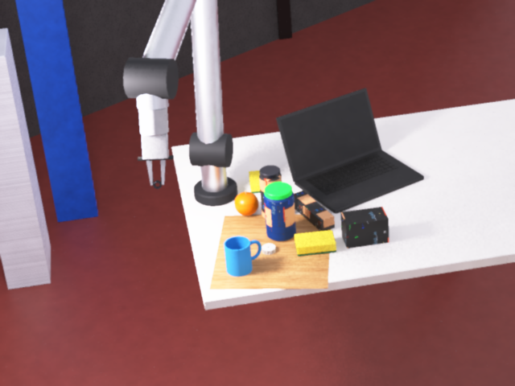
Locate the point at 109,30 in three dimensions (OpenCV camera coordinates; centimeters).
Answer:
(-74.8, -81.7, 562.8)

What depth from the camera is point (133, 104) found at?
5.80 metres

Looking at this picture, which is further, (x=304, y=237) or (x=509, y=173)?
(x=509, y=173)

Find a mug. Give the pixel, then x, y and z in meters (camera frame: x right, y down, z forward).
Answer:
(240, 255), at (-0.045, 0.163, 2.926)

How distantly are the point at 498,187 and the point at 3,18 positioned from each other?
2.84 metres

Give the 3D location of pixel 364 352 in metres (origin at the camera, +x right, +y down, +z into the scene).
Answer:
(0.376, 0.559, 3.908)

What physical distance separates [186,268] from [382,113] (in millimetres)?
1549

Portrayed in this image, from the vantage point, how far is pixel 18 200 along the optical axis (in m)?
4.21

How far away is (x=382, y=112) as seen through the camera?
551.1 cm

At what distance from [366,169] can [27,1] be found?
65.95 inches

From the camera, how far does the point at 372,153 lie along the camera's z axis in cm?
346.5

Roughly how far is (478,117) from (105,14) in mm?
2516

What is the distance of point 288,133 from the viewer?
333.6cm

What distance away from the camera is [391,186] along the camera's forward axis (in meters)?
3.28

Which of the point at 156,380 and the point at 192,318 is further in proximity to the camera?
the point at 192,318

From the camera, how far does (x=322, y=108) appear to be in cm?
338.5

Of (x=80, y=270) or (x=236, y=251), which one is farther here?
(x=80, y=270)

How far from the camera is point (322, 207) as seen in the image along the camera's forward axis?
315.8 cm

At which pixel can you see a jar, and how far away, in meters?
(279, 211), 3.038 meters
